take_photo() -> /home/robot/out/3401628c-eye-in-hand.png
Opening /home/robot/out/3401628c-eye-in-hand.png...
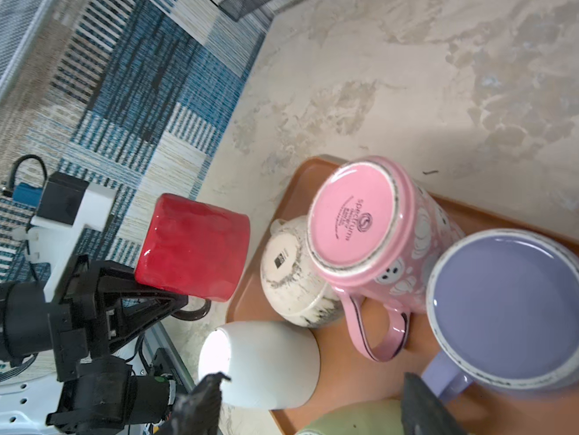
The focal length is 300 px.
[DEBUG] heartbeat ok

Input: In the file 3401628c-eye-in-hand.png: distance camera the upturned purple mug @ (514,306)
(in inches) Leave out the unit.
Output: 5.4
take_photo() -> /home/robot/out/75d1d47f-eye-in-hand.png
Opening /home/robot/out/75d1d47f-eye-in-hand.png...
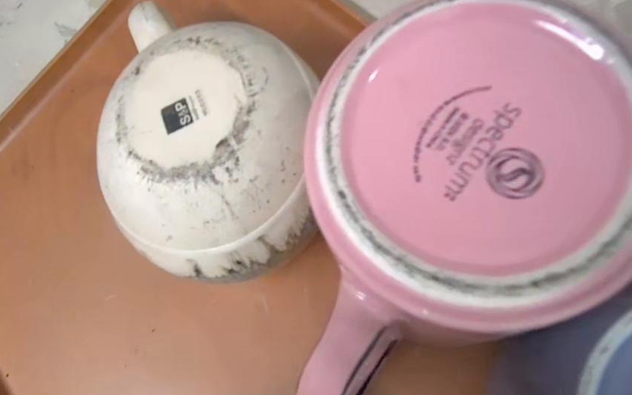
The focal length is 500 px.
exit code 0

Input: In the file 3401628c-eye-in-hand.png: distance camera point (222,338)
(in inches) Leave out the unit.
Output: 10.8
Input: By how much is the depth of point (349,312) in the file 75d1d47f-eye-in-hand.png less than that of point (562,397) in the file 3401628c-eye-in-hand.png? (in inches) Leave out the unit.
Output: 0.9
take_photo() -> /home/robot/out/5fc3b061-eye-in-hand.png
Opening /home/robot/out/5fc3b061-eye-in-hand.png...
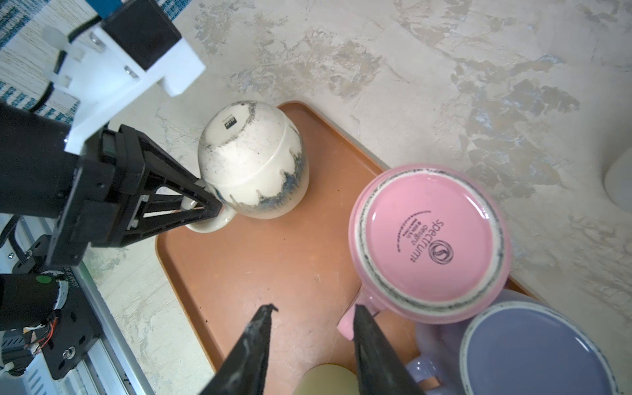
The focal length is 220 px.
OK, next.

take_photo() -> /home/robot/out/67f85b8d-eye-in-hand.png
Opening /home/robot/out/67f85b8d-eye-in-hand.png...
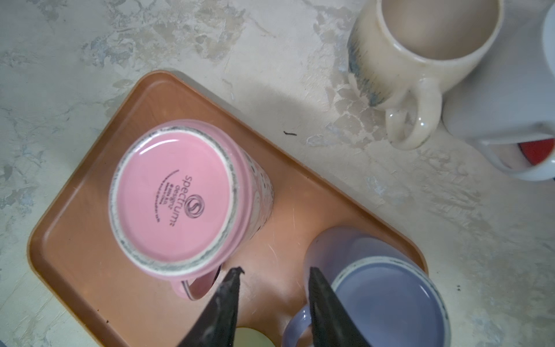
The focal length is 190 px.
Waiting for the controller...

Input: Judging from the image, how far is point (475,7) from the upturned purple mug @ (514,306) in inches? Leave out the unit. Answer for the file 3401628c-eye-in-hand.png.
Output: 12.9
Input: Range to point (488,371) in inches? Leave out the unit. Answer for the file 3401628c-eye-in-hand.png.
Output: 5.3
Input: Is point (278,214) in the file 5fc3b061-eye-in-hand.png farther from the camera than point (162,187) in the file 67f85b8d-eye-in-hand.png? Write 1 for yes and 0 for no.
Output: 1
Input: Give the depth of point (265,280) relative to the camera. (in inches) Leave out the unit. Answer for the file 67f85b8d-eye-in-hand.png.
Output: 8.1
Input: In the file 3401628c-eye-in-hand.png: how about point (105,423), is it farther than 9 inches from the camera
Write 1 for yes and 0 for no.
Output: 1
